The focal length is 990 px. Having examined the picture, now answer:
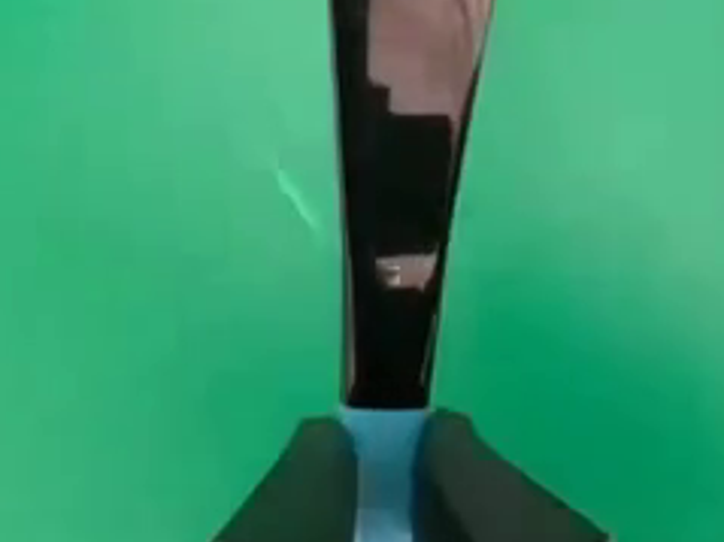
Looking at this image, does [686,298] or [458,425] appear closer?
[458,425]

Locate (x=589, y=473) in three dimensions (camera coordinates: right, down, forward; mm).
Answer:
(38, 34, 168)

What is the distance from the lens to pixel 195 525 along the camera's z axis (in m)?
0.179

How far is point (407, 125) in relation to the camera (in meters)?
0.095

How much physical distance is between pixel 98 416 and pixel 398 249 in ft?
0.338

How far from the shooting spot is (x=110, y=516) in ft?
0.594

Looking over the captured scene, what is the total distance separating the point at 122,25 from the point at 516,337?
9.2 centimetres

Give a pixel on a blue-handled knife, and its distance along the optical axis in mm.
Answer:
(407, 37), 92 mm

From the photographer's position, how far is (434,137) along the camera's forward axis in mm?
96

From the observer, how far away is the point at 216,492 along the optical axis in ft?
0.584

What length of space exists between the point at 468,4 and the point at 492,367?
0.294 feet

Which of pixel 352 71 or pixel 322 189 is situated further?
pixel 322 189

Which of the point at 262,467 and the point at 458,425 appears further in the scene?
the point at 262,467

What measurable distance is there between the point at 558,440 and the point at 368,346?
77mm

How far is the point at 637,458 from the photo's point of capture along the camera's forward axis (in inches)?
6.57

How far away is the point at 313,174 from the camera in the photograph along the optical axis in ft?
0.577

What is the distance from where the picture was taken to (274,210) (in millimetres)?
177

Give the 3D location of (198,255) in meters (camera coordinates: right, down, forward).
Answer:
(-0.030, -0.003, 0.179)
